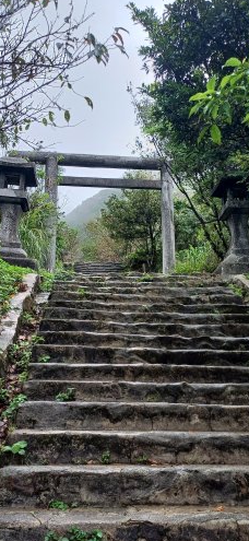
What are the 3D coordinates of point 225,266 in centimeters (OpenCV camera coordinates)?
(138, -6, 580)

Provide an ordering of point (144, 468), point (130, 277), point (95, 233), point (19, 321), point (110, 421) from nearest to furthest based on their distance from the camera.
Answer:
point (144, 468)
point (110, 421)
point (19, 321)
point (130, 277)
point (95, 233)

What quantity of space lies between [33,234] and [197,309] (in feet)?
11.6

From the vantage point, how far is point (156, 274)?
611 centimetres

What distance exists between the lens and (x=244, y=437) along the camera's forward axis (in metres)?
2.54

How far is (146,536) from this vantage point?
1.96 metres

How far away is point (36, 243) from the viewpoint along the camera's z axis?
22.9 ft

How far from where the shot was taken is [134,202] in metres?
11.8

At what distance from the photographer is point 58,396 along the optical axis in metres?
2.90

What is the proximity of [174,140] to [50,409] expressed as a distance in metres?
4.46

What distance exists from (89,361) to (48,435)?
109 cm

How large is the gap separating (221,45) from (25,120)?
12.5ft

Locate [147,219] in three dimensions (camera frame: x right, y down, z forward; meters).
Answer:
(0.65, -1.42, 11.81)

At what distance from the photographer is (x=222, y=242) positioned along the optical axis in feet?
24.9

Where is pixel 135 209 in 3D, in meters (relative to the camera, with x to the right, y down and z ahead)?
(0.32, -1.69, 11.80)

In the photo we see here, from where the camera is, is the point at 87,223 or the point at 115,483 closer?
the point at 115,483

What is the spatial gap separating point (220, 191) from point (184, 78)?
160cm

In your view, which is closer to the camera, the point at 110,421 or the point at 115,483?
the point at 115,483

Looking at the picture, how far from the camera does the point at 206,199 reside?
25.0ft

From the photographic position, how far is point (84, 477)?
2214 mm

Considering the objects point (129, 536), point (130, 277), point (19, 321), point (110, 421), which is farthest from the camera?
point (130, 277)

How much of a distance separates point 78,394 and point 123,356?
648 mm

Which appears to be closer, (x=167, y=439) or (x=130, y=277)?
(x=167, y=439)
